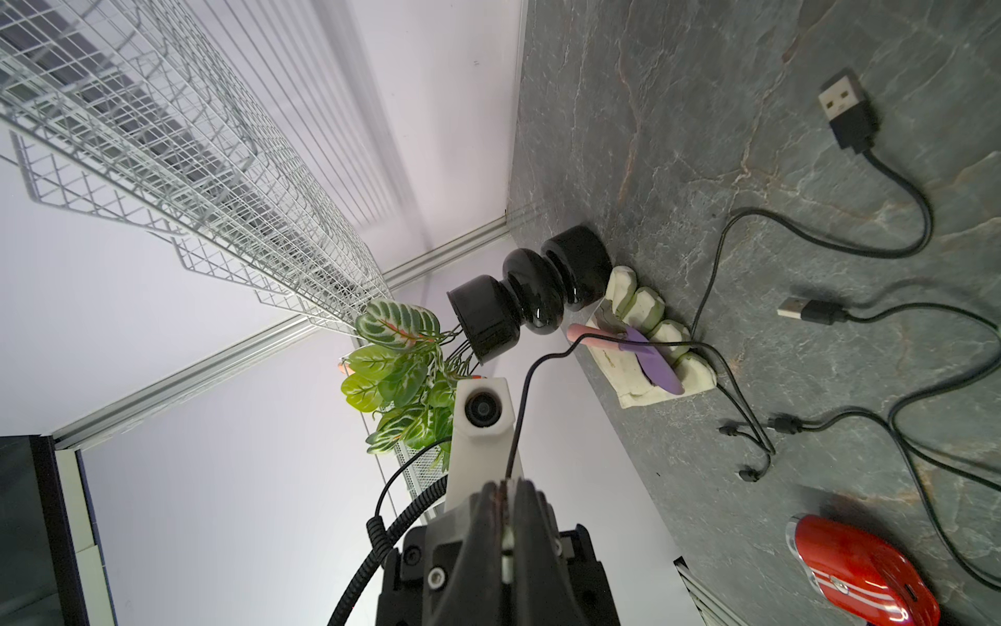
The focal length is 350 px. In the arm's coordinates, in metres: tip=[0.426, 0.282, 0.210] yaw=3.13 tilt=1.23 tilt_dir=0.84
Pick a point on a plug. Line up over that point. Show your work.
Plug: at (846, 105)
Going straight down, the gripper lands at: (505, 504)
Error right in the image ≈ -0.057 m, ignoring height (the point only appears right of the landing spot because of the viewpoint)
Error up in the image ≈ -0.012 m, ignoring height (the point only appears above the landing spot because of the viewpoint)
Image right, in the arm's axes = (cos(yaw), sin(yaw)) = (cos(3.13), sin(3.13)) = (-1.000, 0.012)
Image up, in the arm's axes = (-sin(yaw), cos(yaw)) = (-0.012, -1.000)
Move = error right × image right + error up × image up = -0.057 × (-1.000, 0.012) + (-0.012) × (-0.012, -1.000) = (0.057, 0.011) m
Target = tip + move = (0.426, 0.282) + (0.057, 0.011) = (0.483, 0.293) m
Length of the move = √(0.057² + 0.011²) = 0.058 m
Lined up before moving (within 0.02 m)? 0.058 ≥ 0.02, so no
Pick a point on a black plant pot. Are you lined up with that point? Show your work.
Black plant pot: at (558, 279)
Going straight down, the gripper lands at: (505, 504)
Error right in the image ≈ -0.123 m, ignoring height (the point only appears right of the landing spot because of the viewpoint)
Error up in the image ≈ -0.267 m, ignoring height (the point only appears above the landing spot because of the viewpoint)
Image right, in the arm's axes = (cos(yaw), sin(yaw)) = (cos(3.13), sin(3.13)) = (-1.000, 0.012)
Image up, in the arm's axes = (-sin(yaw), cos(yaw)) = (-0.012, -1.000)
Move = error right × image right + error up × image up = -0.123 × (-1.000, 0.012) + (-0.267) × (-0.012, -1.000) = (0.126, 0.266) m
Target = tip + move = (0.426, 0.282) + (0.126, 0.266) = (0.552, 0.548) m
Length of the move = √(0.126² + 0.266²) = 0.294 m
Lined up (within 0.02 m)? 0.294 ≥ 0.02, so no
